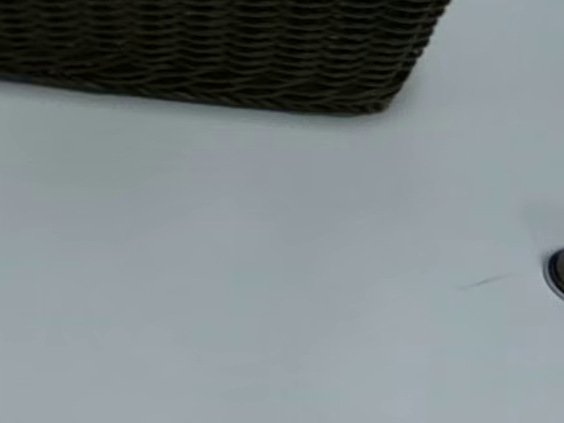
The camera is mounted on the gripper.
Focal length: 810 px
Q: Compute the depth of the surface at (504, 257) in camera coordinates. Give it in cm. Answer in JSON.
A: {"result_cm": 32}
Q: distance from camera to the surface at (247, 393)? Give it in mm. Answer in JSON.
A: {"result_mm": 250}
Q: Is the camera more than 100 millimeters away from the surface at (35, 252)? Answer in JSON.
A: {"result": true}
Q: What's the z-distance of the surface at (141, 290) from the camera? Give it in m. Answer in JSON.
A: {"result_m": 0.28}
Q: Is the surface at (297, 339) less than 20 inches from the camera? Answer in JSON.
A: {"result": true}
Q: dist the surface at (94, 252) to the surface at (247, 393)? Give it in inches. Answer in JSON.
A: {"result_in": 3}
